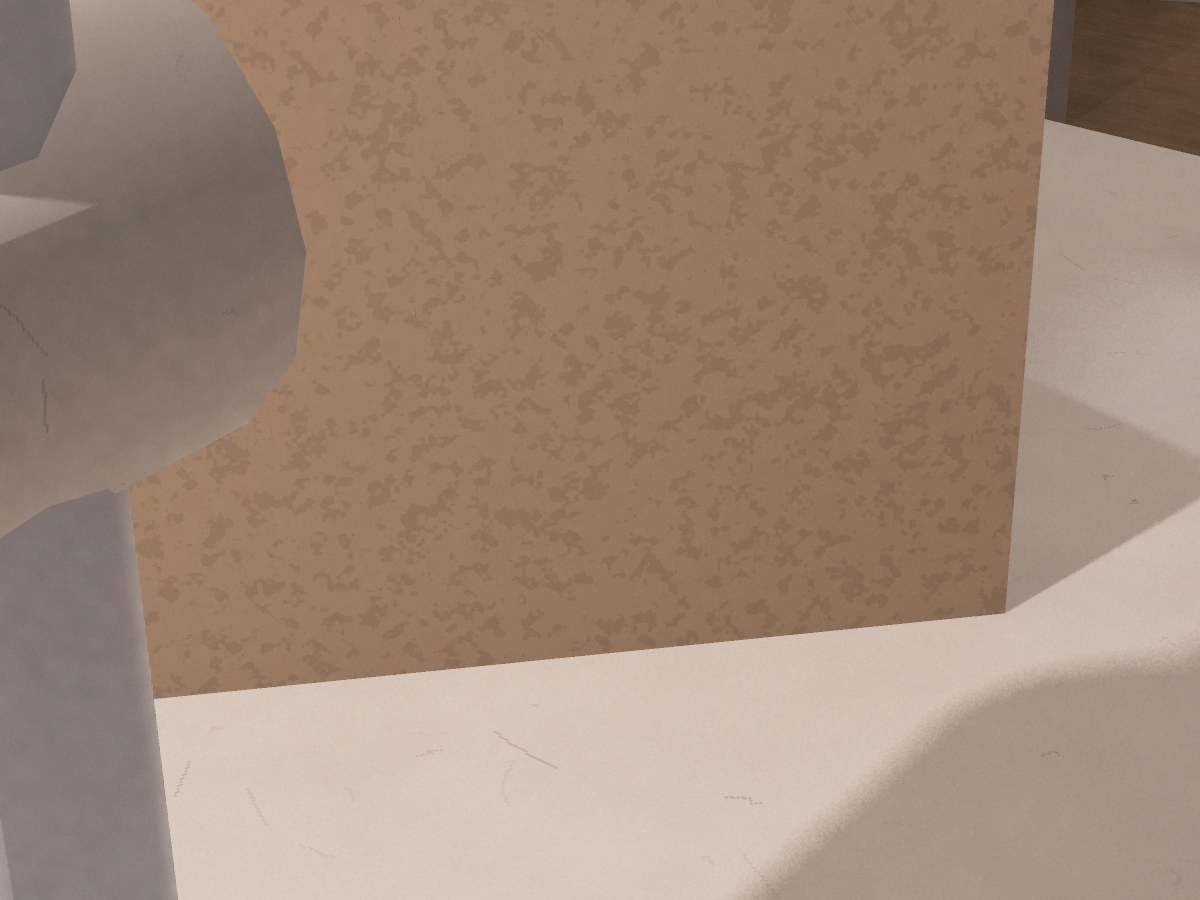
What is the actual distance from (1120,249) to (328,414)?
33.2 centimetres

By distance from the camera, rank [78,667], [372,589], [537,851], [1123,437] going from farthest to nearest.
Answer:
1. [1123,437]
2. [372,589]
3. [537,851]
4. [78,667]

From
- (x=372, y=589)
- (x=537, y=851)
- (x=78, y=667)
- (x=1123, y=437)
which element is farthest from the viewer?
(x=1123, y=437)

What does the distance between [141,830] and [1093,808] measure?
25.9 centimetres

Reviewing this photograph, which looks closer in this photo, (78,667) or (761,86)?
(78,667)

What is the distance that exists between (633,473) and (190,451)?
251 millimetres

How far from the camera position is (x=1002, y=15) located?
0.498 m

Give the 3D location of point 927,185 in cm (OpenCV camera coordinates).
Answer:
(7.0, -5.7, 51.4)

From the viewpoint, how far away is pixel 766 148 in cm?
50.4

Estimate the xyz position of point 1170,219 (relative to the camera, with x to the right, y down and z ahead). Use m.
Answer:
(0.184, -0.074, 0.777)

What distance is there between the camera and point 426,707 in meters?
0.539

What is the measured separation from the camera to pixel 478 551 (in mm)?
539

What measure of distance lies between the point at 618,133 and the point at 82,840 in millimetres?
245

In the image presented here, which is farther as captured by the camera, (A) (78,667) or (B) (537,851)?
(B) (537,851)

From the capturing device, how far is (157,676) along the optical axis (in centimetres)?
54.0

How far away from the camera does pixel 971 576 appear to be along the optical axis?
564 millimetres

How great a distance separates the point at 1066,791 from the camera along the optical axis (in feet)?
1.668

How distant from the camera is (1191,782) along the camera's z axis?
51.1 centimetres

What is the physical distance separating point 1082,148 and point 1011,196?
1.075 feet

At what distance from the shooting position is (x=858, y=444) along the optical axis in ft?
1.777

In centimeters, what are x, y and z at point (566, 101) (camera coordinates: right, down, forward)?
(-0.7, -7.1, 49.2)

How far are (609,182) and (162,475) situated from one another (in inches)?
4.52
